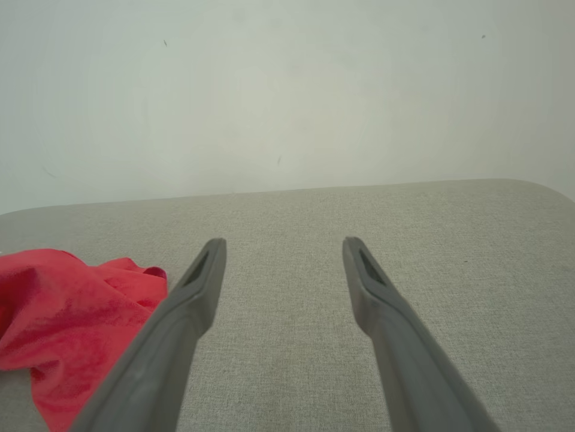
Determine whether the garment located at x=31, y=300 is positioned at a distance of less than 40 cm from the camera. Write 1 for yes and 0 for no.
1
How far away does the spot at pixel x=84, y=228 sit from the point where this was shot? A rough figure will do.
43 cm
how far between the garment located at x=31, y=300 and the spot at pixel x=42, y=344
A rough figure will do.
3 cm
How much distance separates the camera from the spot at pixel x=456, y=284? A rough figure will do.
26 cm
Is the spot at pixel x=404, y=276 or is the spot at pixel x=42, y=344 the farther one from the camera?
the spot at pixel x=404, y=276
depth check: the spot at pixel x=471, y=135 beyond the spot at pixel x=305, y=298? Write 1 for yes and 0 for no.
1
